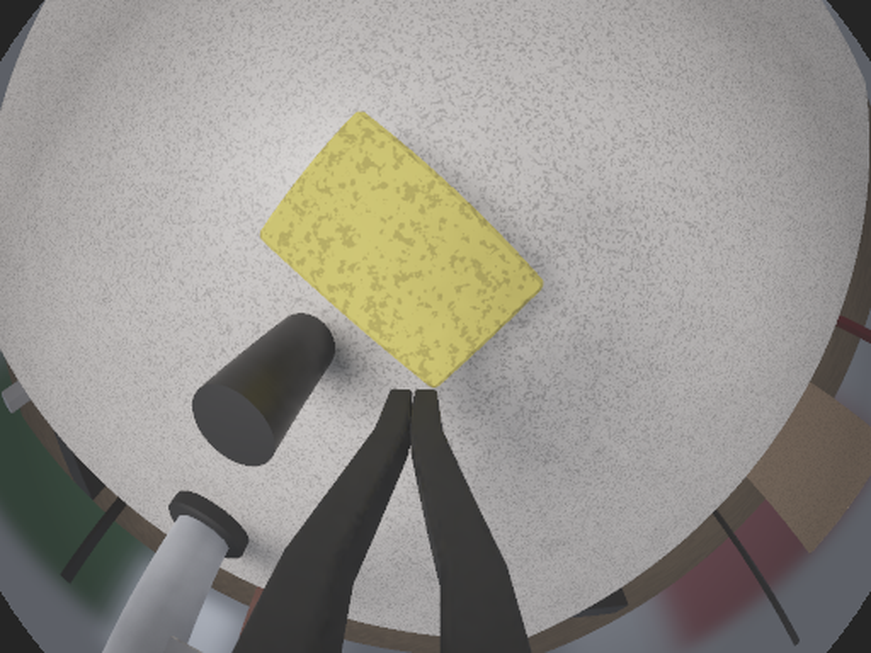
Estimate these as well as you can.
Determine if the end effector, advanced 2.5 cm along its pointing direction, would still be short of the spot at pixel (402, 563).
yep
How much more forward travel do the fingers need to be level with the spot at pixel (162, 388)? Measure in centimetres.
3.5 cm along the approach axis.
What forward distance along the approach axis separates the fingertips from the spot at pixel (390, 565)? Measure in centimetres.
Still 3.5 cm.
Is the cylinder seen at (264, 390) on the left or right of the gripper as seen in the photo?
Looks like left.
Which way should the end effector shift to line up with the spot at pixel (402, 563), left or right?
Left.
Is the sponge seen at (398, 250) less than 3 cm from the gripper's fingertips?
nope
